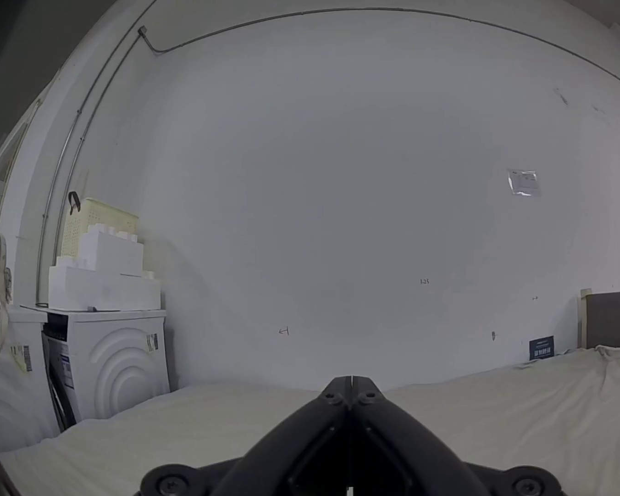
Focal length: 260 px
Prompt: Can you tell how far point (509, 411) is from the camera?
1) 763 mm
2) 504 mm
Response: 2

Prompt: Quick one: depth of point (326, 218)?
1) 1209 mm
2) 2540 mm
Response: 1

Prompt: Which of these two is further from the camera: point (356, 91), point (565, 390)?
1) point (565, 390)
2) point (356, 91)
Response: 2

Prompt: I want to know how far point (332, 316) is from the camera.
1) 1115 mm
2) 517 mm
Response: 1

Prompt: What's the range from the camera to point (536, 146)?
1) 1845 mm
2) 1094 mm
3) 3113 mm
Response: 2

